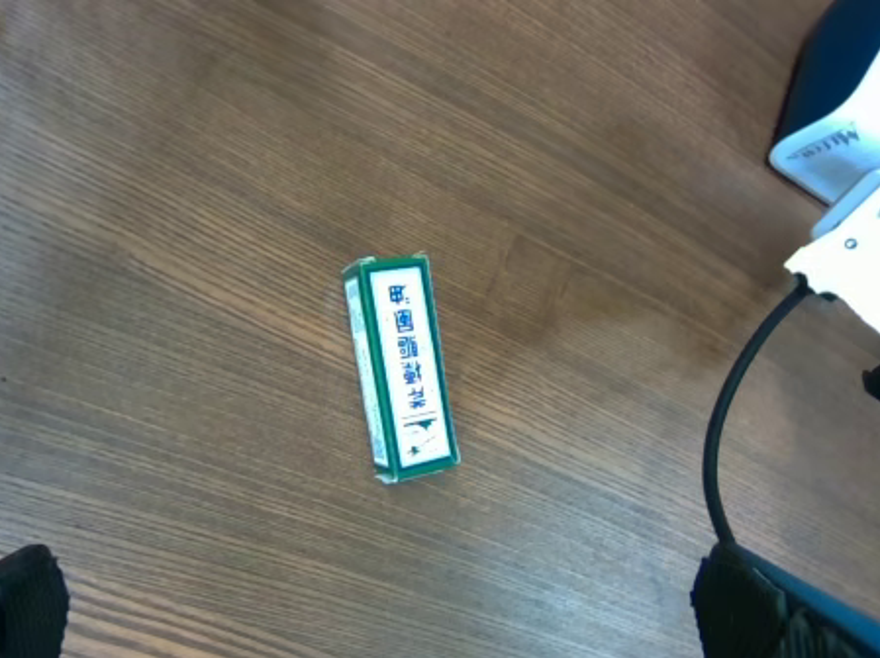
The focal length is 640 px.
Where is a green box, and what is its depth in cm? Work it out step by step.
Position in the image: (389, 290)
Opposite edges: (384, 261), (418, 474)
Apparent size = sqrt((418 - 384)**2 + (474 - 261)**2) = 216 px
True size ~ 9.2 cm
Distance = focal length * true size / apparent size = 640 * 9.2 / 216 = 27.3 cm
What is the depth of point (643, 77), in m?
0.356
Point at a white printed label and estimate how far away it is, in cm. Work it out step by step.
Position in the image: (406, 333)
Opposite edges: (394, 268), (426, 461)
Apparent size = sqrt((426 - 394)**2 + (461 - 268)**2) = 196 px
True size ~ 8.4 cm
Distance = focal length * true size / apparent size = 640 * 8.4 / 196 = 27.4 cm
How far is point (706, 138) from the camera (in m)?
0.369
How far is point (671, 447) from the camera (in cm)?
35.2
